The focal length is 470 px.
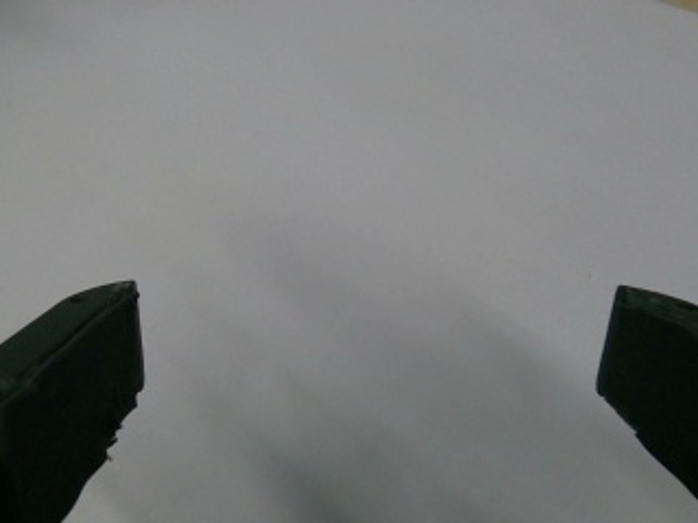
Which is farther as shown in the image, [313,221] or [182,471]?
[313,221]

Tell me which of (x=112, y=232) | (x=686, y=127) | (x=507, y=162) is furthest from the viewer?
(x=686, y=127)

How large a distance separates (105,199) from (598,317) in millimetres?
190

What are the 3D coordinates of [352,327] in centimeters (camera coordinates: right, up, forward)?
(0.1, -2.2, 15.9)

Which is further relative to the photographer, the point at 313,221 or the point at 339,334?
the point at 313,221

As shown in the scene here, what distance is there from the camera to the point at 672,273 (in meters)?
0.179

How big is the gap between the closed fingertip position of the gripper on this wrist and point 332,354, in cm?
4.6

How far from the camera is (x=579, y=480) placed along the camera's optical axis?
0.443ft

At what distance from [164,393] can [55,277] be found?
63 mm

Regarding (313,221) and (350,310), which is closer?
(350,310)

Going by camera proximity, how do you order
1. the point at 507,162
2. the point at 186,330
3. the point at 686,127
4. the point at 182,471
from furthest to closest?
1. the point at 686,127
2. the point at 507,162
3. the point at 186,330
4. the point at 182,471

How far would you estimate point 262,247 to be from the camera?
0.576ft

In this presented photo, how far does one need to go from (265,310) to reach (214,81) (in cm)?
13.5

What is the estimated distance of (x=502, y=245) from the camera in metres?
0.183

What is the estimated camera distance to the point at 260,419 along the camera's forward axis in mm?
139

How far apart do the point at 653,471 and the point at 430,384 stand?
0.214 ft

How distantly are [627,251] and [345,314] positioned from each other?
0.111 m

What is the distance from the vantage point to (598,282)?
175mm

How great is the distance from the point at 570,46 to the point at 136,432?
0.284 m

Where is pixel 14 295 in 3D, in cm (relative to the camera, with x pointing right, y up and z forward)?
(-11.7, -1.2, 15.8)

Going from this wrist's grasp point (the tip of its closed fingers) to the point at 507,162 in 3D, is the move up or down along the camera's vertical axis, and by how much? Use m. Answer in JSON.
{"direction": "up", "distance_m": 0.052}

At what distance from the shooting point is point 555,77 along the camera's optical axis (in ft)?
0.820

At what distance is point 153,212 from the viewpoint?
0.599 feet

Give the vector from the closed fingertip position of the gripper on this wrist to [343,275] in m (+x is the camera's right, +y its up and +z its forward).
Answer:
(-0.005, 0.003, 0.058)

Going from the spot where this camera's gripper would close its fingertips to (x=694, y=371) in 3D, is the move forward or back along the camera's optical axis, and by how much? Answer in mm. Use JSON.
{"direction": "back", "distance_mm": 39}

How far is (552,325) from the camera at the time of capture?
0.537 ft

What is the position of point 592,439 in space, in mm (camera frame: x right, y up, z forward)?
(71, -52, 142)
